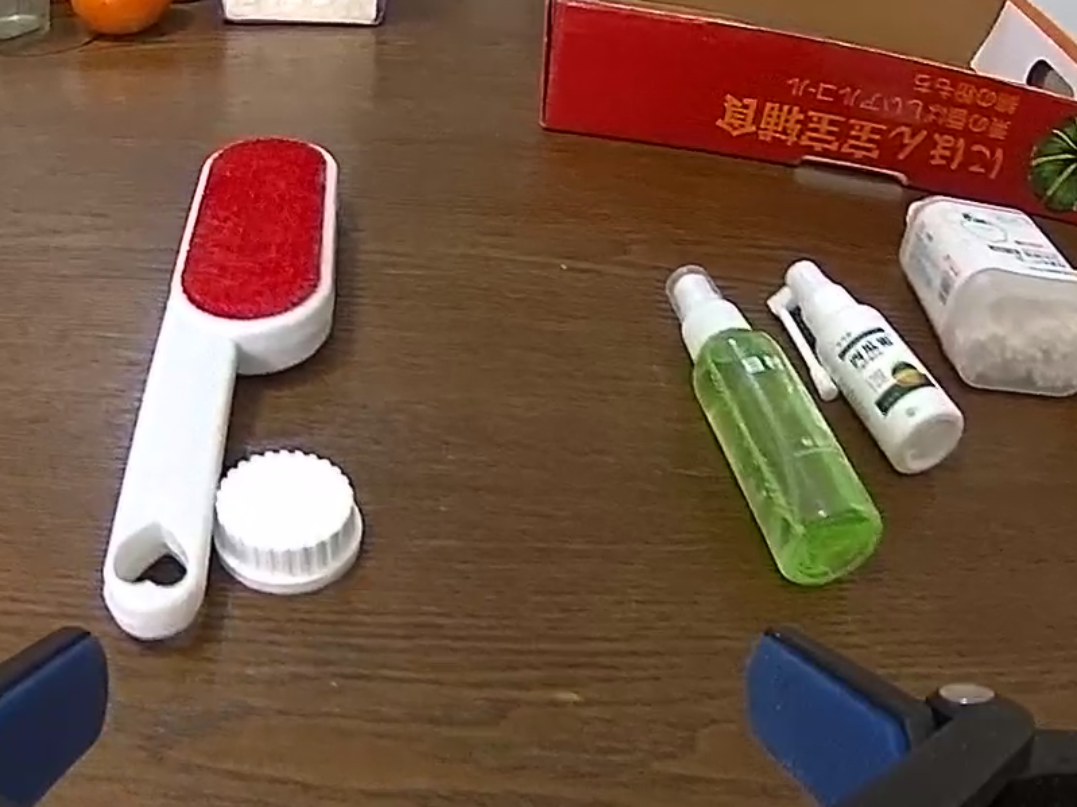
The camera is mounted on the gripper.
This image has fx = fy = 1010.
**Question:** narrower than 7.4 cm, the green spray bottle at (806, 496)?
[a] No
[b] Yes
**Answer:** [b]

**Question:** Grasp planning: width of the white cap at (289, 520)?
[a] 1.9 cm
[b] 16.7 cm
[c] 8.1 cm
[d] 3.9 cm
**Answer:** [d]

**Question:** How far into the scene is the white cap at (289, 520), counting from the camera?
[a] 26.2 cm
[b] 15.9 cm
[c] 5.9 cm
[d] 9.7 cm
**Answer:** [a]

